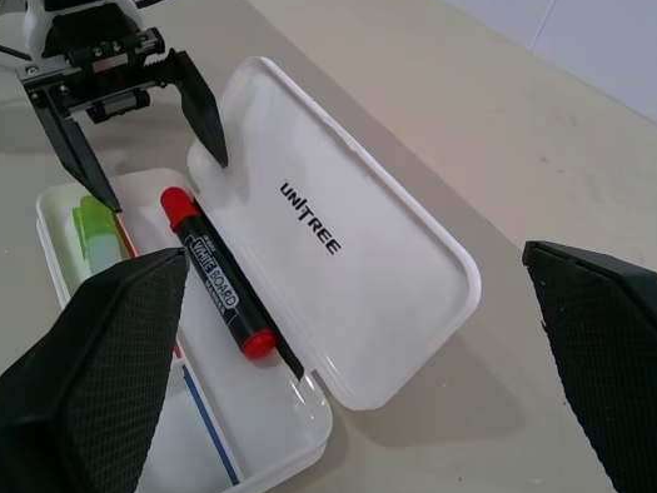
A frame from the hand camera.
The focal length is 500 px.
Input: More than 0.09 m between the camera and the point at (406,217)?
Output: yes
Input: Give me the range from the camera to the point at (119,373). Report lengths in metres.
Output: approx. 0.069 m
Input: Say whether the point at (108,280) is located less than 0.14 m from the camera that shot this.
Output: yes
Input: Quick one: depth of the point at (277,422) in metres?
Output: approx. 0.220 m
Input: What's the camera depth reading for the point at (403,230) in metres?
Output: approx. 0.209 m
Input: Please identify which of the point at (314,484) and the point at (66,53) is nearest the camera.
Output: the point at (314,484)
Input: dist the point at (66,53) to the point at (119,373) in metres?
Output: approx. 0.232 m
